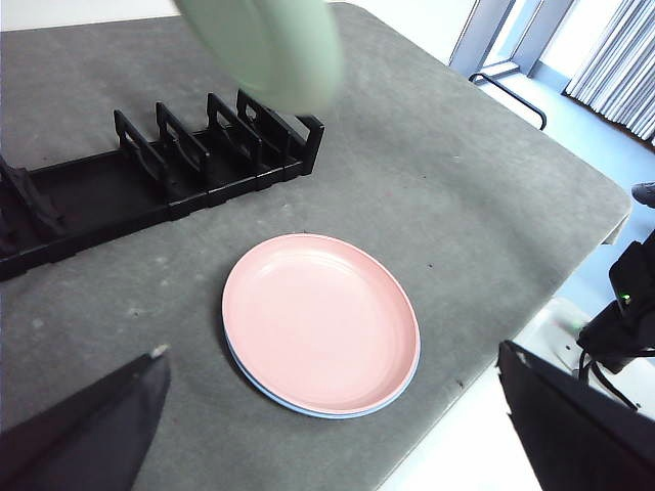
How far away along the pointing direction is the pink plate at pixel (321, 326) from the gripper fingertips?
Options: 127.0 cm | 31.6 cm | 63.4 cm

31.6 cm

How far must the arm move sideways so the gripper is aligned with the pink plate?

1.5 cm to the left

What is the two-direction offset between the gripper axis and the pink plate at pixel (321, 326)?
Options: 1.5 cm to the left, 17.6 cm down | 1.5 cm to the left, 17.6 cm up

1.5 cm to the left, 17.6 cm down

